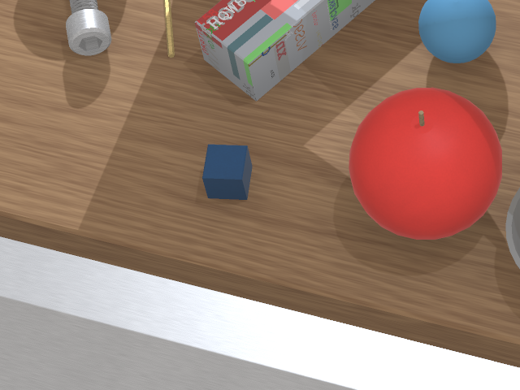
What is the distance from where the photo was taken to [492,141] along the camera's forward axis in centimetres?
91.2

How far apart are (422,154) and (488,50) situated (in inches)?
5.49

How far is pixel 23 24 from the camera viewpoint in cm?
106.2

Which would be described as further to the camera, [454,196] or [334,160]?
[334,160]

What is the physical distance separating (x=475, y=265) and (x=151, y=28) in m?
0.248

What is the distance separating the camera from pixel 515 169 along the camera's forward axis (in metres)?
0.966

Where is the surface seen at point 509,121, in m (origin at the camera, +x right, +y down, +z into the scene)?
(0.136, -0.040, 0.983)

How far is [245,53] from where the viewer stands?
0.984 meters

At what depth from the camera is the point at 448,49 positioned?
981 millimetres

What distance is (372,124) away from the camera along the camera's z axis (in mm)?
914

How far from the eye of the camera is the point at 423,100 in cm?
91.1

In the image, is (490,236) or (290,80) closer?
(490,236)

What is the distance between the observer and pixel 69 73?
1.038 m

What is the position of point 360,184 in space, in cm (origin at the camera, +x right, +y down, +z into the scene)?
(5.1, -0.6, 91.6)

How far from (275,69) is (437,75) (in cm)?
9.1

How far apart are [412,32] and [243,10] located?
0.099 metres
